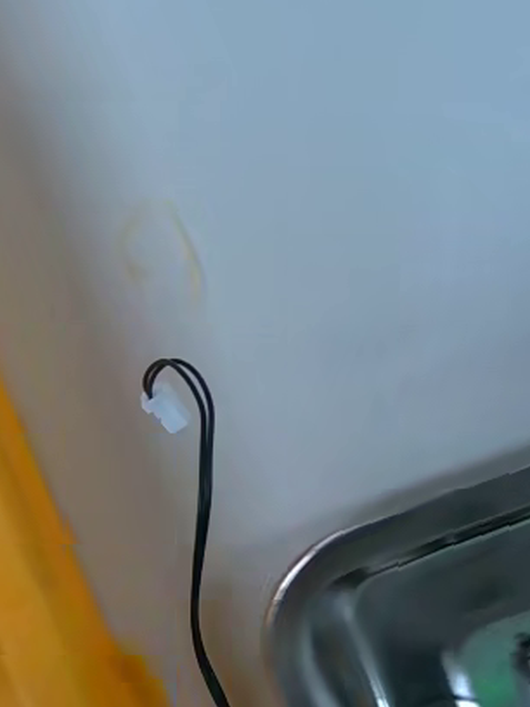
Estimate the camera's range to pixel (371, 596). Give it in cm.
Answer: 21.9 cm
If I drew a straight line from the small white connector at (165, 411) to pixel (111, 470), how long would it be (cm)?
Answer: 2.7 cm
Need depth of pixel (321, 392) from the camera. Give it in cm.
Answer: 21.6 cm
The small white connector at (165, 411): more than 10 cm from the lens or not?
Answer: Yep
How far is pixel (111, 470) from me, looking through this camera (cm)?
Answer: 21.9 cm
